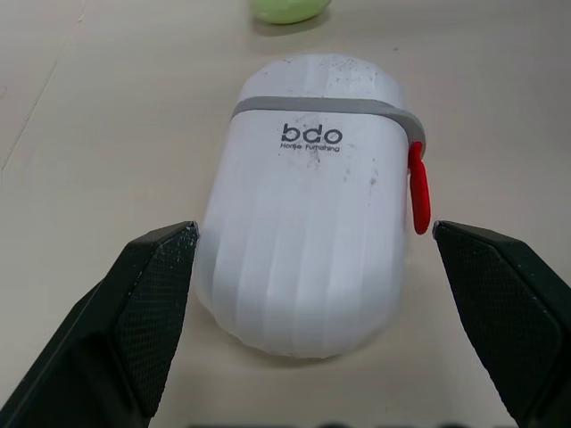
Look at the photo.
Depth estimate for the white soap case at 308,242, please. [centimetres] Roughly 9.2 cm.
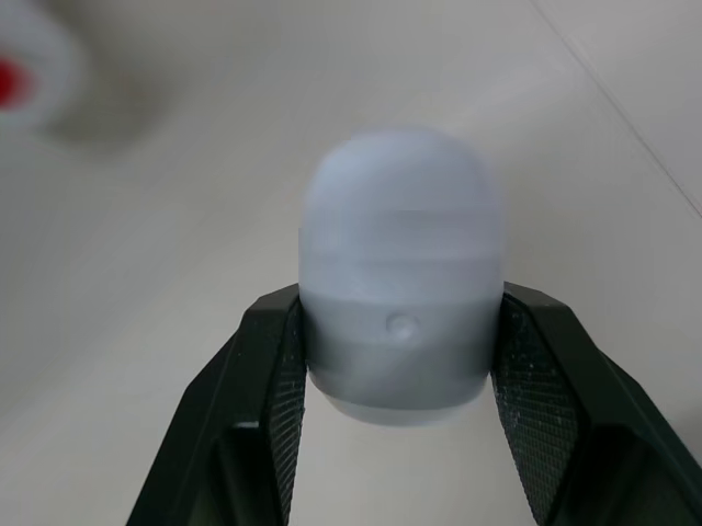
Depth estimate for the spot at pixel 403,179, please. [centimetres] Roughly 7.6 cm.
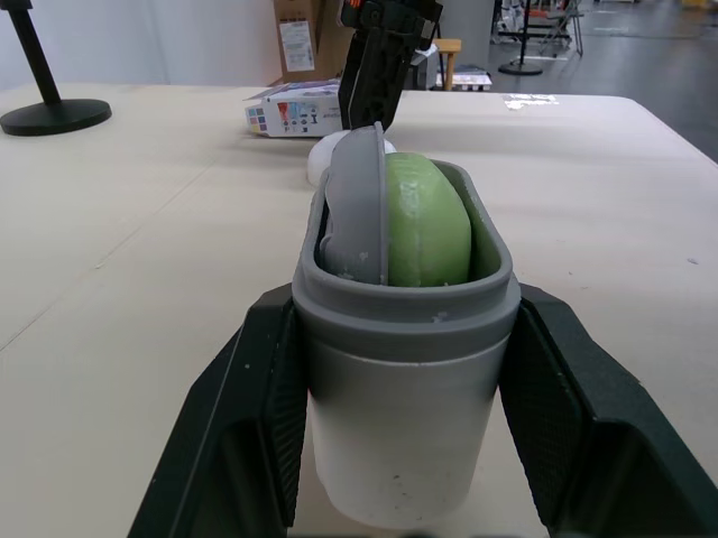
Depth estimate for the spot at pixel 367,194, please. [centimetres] Roughly 7.8 cm.
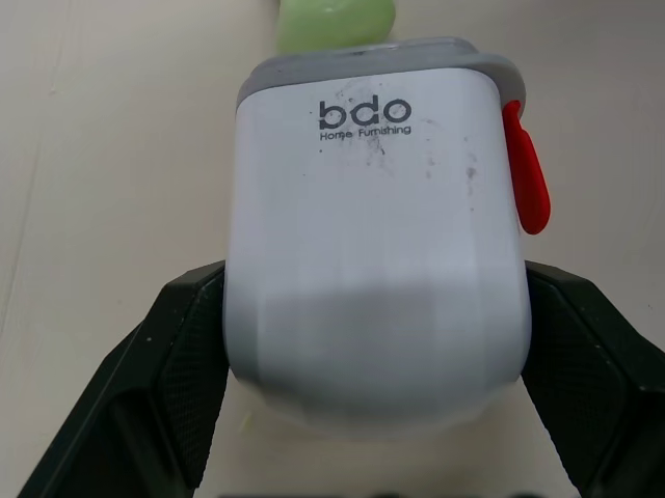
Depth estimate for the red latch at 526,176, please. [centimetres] Roughly 10.2 cm.
